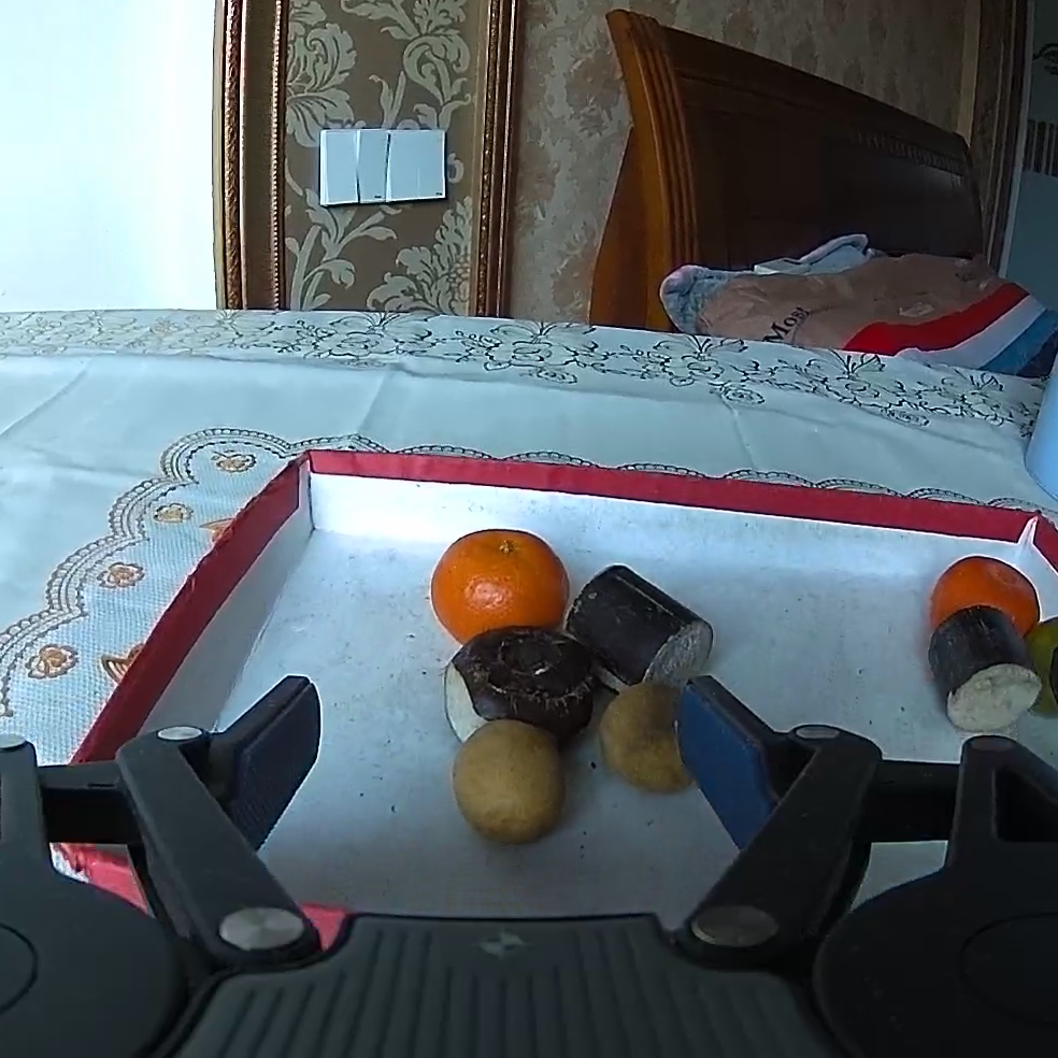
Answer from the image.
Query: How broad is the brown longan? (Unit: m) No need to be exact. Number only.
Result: 0.03
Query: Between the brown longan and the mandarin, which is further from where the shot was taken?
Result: mandarin
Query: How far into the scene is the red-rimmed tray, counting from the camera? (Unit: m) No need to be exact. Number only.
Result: 0.23
